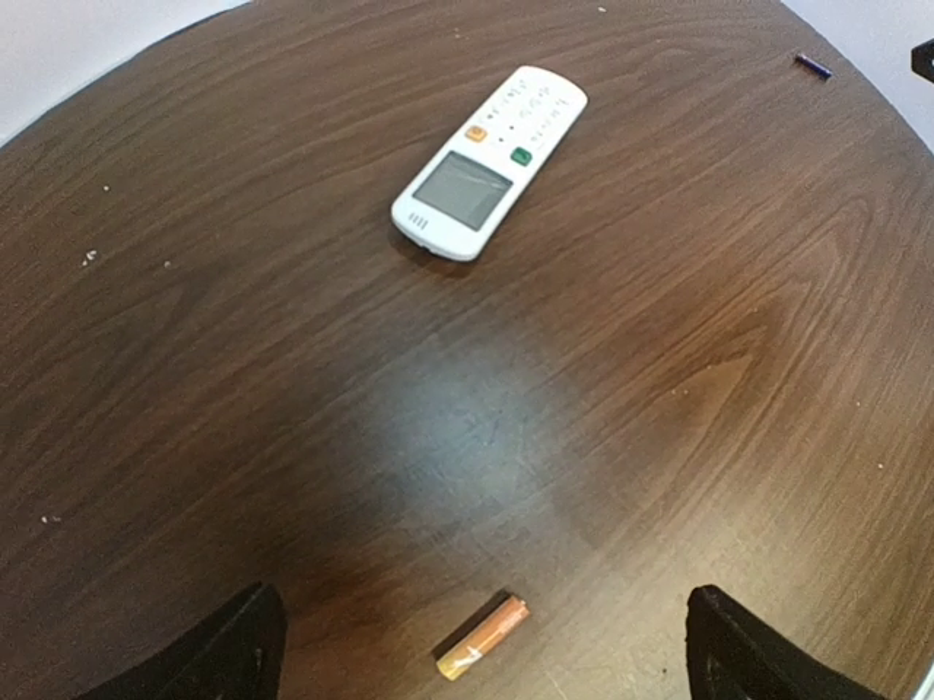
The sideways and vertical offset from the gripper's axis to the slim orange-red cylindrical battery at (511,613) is 0.011 m to the right and 0.077 m down.
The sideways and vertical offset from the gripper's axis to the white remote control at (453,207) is 0.015 m to the left and 0.063 m up.
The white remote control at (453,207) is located 0.177 m from the end effector's fingertips.
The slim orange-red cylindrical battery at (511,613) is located 0.098 m from the end effector's fingertips.
